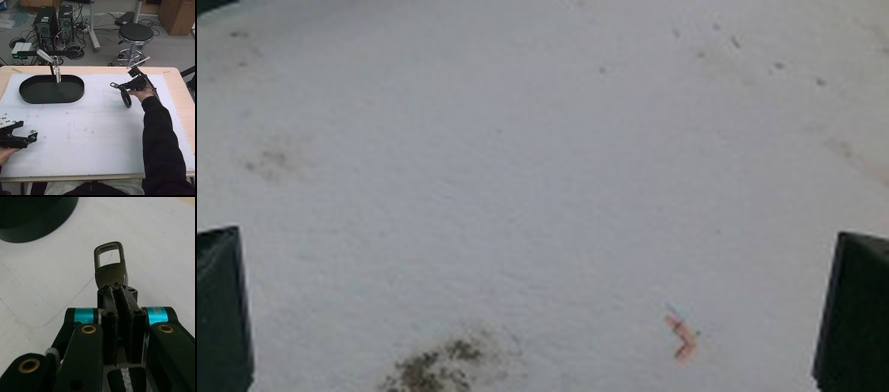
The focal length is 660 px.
1. Distance of the surface at [701, 260] from the lens (centimetres)? A rough figure will do.
17
2. Has the tiny orange scrap @ [686, 342] got more than 20 cm of space between it and the camera?
No
3. Give me the difference in range between the surface at [761, 58] and the surface at [475, 369], the first being farther. Give it in centimetres. A rough figure will do.
10
4. The surface at [725, 200] — depth (centimetres)? A rough figure will do.
19
5. What depth does the camera see the surface at [213, 185] at (centimetres)? A rough figure will do.
15
6. What distance is the surface at [222, 158] from the camera at (centimetres)? A rough figure will do.
16
